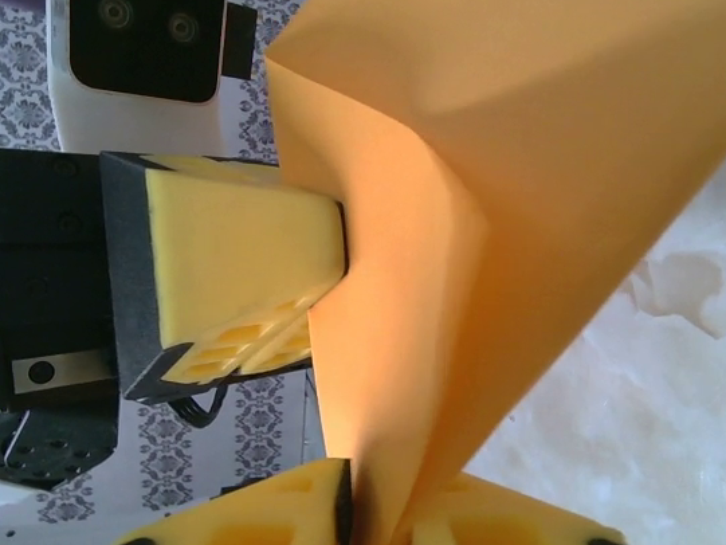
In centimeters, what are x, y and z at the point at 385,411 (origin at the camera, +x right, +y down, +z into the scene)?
(0.3, 2.1, 7.7)

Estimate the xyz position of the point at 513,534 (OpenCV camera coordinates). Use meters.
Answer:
(0.020, 0.035, 0.070)

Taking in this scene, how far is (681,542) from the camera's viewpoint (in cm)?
19.0

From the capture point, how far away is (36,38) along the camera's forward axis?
57.9cm

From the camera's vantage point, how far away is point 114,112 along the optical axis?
0.153 meters

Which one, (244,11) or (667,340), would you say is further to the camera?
(667,340)

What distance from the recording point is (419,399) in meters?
0.070

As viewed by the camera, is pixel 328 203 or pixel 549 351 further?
pixel 328 203

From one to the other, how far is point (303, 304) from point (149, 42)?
0.100m

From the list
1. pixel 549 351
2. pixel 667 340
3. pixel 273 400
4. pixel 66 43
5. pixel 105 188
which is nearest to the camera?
pixel 549 351

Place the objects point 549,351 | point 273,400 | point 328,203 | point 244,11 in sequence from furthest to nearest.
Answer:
1. point 273,400
2. point 244,11
3. point 328,203
4. point 549,351

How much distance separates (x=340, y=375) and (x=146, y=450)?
74.7 centimetres

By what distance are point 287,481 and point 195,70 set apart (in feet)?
0.423

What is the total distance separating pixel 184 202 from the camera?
9.6 centimetres

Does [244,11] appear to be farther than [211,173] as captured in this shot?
Yes

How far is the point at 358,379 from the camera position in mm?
86

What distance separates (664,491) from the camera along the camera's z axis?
7.74 inches

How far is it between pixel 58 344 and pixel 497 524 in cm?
12.3

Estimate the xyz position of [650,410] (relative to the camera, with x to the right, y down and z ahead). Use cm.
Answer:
(11.3, 5.4, 20.3)

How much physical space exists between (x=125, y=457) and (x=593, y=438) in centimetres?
68.9

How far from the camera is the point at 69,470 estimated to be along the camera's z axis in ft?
0.802

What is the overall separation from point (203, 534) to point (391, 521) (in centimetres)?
2.5

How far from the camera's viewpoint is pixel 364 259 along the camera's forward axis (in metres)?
0.088
